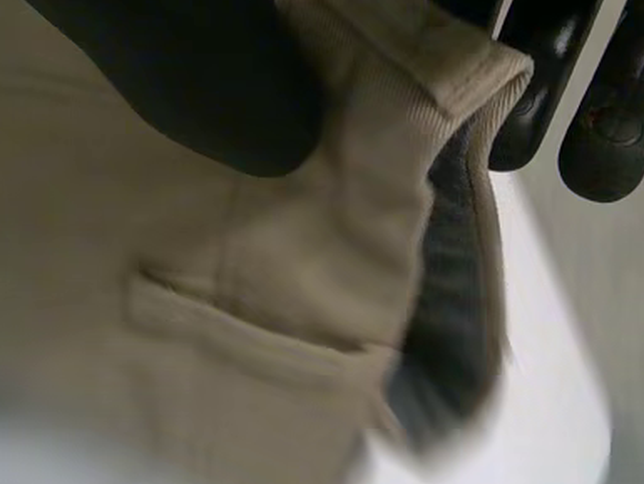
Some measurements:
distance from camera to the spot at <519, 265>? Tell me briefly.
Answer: The depth of the spot at <519, 265> is 60.0 centimeters.
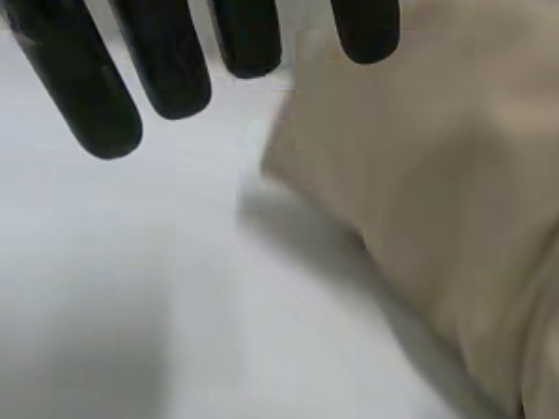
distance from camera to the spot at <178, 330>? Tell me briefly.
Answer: The depth of the spot at <178, 330> is 37.1 centimeters.
